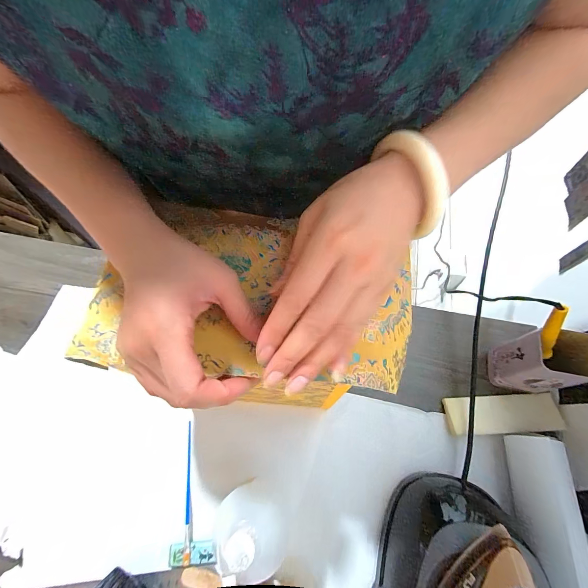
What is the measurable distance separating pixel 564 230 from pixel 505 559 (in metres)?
0.478

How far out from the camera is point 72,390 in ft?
2.080

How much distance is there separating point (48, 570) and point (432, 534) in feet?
1.555

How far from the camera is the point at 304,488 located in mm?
370

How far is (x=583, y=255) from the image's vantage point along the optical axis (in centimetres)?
41.7

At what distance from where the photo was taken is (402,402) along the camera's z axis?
1.423 feet

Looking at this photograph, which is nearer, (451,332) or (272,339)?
(272,339)

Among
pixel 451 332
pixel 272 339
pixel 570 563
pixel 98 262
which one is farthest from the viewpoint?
pixel 98 262

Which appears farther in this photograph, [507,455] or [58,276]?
[58,276]

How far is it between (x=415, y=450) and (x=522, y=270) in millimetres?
396

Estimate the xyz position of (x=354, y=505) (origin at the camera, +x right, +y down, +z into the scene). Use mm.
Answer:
(79, 276, 368)

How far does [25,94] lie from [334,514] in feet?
1.784

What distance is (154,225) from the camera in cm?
22.0

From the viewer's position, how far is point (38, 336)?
50.2 cm

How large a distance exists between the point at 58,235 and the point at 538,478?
5.414 ft

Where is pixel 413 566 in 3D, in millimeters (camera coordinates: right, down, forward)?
(127, 290, 299)

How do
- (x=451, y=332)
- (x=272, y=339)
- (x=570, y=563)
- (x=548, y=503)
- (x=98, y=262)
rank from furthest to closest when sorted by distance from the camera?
(x=98, y=262) > (x=451, y=332) > (x=548, y=503) > (x=570, y=563) > (x=272, y=339)

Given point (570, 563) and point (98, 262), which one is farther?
point (98, 262)

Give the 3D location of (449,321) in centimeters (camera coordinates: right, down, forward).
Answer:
(26.8, 4.8, 48.4)

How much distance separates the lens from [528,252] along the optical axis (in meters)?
0.522

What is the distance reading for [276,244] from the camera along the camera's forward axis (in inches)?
10.09

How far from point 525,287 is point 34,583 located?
0.857 m

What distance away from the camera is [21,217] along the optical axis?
1101mm
